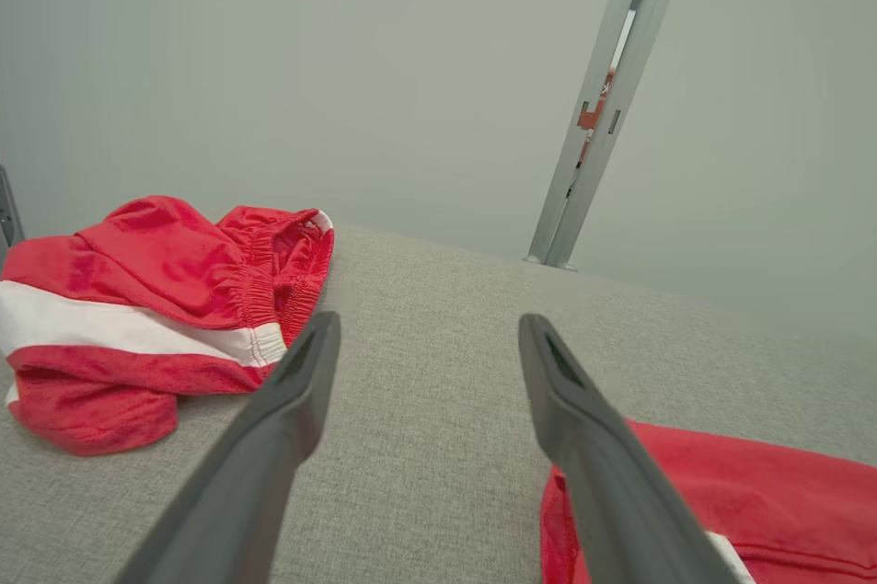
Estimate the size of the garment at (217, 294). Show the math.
Real size ≈ 21.2 cm
Endpoints: (13, 368), (331, 253)
Size in the image = √((331 − 13)² + (368 − 253)²) = 338 px
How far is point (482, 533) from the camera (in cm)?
20.1
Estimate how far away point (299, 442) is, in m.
0.079
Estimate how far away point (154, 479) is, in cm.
20.1
